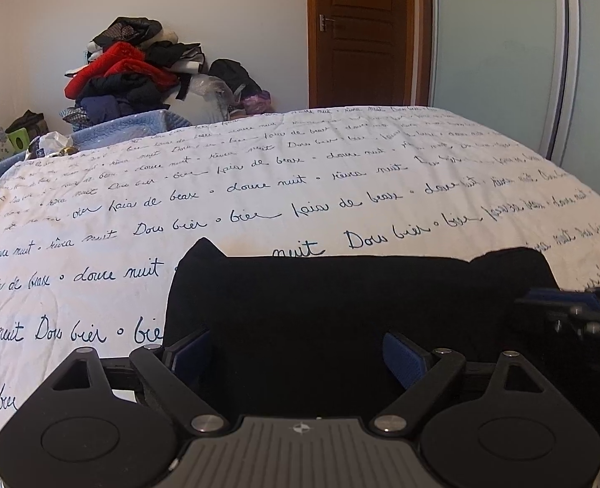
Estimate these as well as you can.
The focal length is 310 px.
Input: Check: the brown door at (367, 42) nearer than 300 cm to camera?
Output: Yes.
